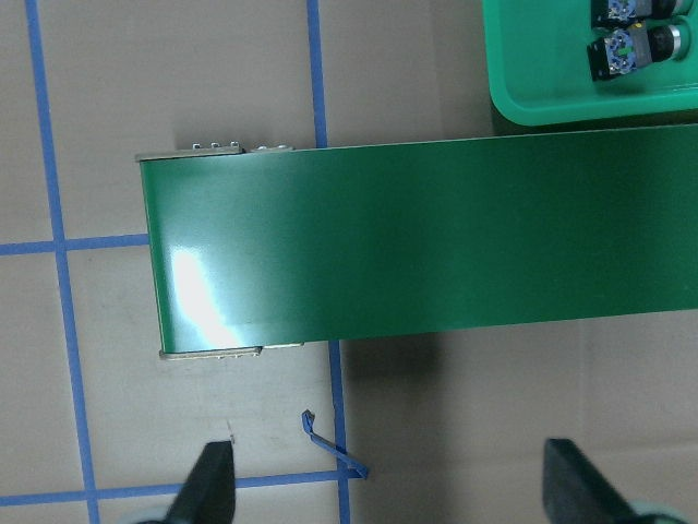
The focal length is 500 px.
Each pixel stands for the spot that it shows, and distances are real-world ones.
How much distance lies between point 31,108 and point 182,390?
0.283 meters

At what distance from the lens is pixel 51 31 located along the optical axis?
431 mm

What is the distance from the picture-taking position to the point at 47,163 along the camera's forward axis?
44.3 centimetres

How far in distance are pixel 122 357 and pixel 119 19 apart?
29.9 cm

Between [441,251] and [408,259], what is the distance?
0.026m

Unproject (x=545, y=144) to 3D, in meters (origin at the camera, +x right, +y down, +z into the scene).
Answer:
(0.148, -0.090, 0.389)

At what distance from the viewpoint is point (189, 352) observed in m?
0.395

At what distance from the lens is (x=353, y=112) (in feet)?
1.482

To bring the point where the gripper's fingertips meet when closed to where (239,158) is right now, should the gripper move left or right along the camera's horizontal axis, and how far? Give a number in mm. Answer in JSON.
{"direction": "left", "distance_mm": 98}

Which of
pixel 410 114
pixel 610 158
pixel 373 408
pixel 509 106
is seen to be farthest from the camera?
pixel 373 408

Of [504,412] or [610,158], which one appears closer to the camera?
[610,158]

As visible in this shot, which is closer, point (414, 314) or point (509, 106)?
point (414, 314)

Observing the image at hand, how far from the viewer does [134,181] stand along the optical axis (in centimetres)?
44.8

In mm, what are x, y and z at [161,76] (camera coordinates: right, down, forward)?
(-167, -161, 440)

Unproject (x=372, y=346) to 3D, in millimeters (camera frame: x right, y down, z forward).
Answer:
(18, 80, 476)

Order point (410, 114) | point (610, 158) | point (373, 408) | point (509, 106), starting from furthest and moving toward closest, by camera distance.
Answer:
point (373, 408) > point (410, 114) > point (509, 106) > point (610, 158)

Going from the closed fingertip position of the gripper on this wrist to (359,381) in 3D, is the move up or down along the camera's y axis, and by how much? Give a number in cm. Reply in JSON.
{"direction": "down", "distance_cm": 5.5}

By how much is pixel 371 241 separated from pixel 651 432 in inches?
14.00

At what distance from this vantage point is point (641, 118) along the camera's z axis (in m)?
0.461

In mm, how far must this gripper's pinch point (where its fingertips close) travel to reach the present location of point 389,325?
239

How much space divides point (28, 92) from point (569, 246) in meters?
0.474

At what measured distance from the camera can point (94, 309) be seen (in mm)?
458

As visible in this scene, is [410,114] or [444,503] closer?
[410,114]

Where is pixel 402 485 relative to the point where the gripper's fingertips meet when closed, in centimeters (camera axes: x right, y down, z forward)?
(3.6, 16.0, 33.3)

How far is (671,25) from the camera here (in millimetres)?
428

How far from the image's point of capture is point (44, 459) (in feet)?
1.548

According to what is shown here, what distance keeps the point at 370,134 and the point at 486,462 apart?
335 mm
